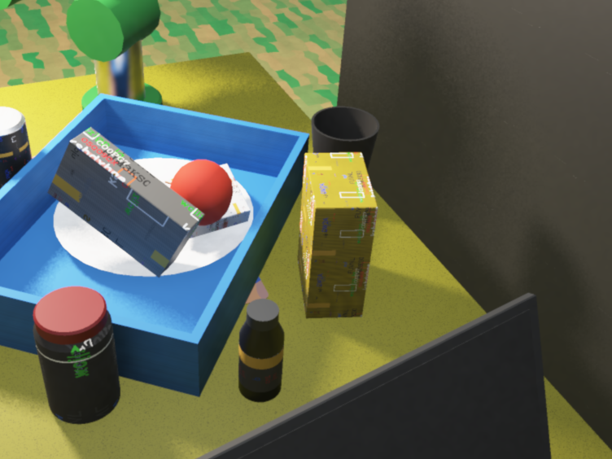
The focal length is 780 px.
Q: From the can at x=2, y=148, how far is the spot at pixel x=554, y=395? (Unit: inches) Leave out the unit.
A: 26.5
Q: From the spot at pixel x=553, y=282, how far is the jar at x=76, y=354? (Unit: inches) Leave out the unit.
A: 26.5
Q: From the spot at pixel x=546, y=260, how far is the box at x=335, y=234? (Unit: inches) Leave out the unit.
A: 16.4
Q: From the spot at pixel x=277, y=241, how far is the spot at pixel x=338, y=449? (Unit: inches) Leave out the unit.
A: 18.5
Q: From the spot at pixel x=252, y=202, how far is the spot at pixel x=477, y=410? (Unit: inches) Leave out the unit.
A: 20.0
